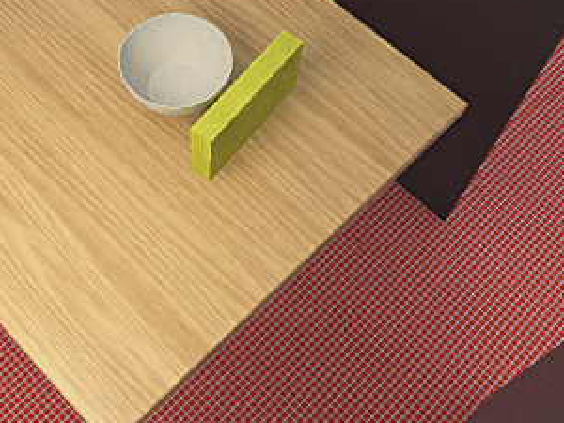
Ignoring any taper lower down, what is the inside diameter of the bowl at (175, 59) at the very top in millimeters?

146 millimeters

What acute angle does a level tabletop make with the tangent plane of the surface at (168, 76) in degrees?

1 deg

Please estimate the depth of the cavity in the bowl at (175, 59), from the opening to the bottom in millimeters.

69 millimeters

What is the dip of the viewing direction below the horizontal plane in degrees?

65 deg

